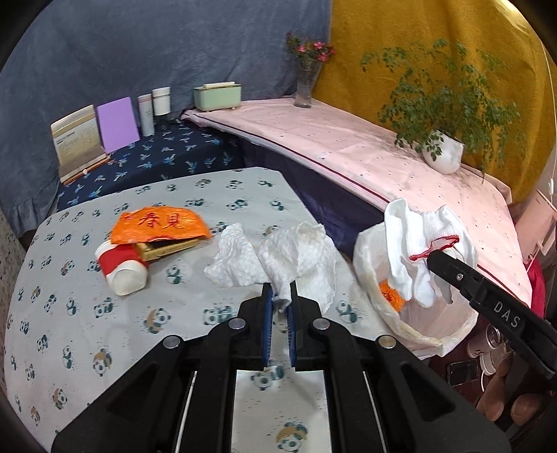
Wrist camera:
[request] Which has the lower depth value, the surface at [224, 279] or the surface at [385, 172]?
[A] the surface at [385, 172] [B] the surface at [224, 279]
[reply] [B]
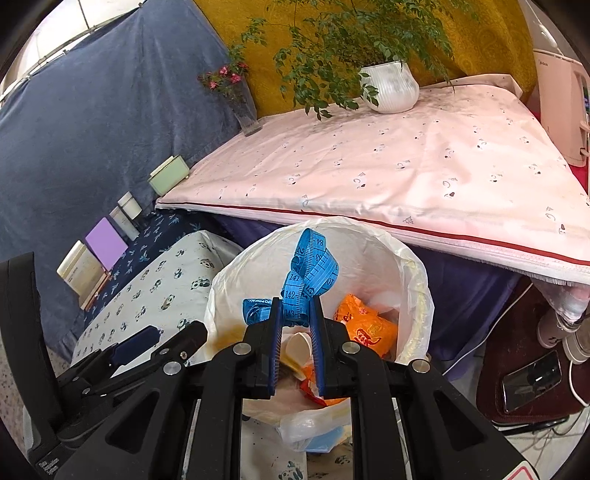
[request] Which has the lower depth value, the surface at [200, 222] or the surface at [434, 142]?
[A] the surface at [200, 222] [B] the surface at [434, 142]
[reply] [B]
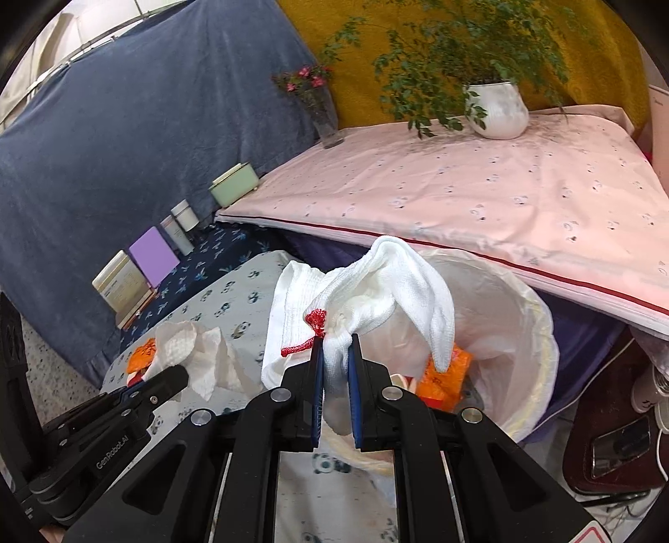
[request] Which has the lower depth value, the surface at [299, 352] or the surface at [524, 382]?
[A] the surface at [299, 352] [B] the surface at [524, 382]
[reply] [A]
